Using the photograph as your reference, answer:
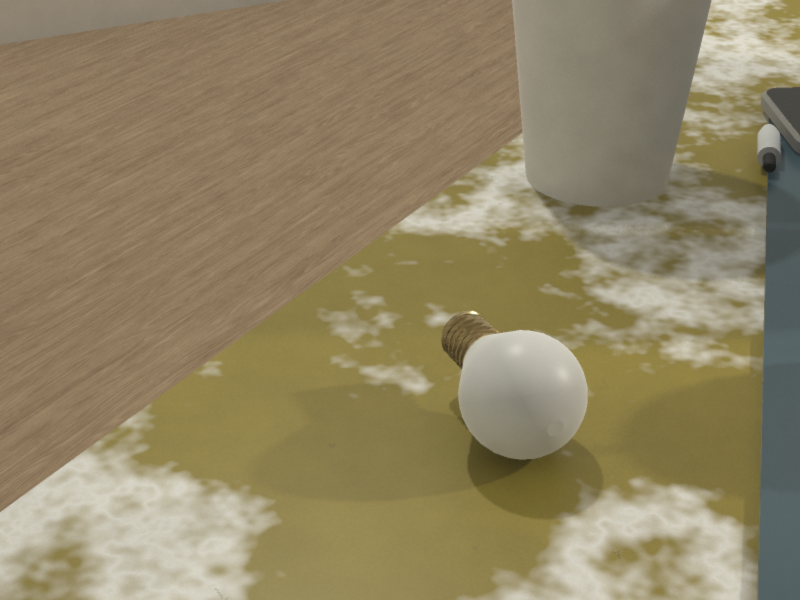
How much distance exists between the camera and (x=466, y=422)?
1.268 feet

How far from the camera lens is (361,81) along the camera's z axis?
10.138 feet

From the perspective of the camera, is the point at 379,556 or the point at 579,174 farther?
the point at 579,174

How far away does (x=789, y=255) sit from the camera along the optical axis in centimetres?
50.1

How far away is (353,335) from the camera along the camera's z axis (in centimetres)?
45.6

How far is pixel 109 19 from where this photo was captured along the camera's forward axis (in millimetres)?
3433

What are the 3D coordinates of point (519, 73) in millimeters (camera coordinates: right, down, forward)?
(49, -94, 543)

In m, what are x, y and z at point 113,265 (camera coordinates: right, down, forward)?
(-0.502, -0.060, 2.302)

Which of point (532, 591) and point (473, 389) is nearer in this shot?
point (532, 591)

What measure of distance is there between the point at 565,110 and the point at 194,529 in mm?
244

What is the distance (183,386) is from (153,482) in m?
0.051

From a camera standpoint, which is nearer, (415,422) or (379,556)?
(379,556)

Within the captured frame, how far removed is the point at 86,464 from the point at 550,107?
24.1 cm

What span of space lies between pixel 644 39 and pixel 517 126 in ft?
7.772

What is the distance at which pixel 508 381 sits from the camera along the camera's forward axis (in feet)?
1.222

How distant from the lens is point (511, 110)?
115.30 inches

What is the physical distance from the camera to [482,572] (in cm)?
35.1

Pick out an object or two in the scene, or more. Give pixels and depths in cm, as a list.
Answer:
- plug (768, 147): 56.7 cm
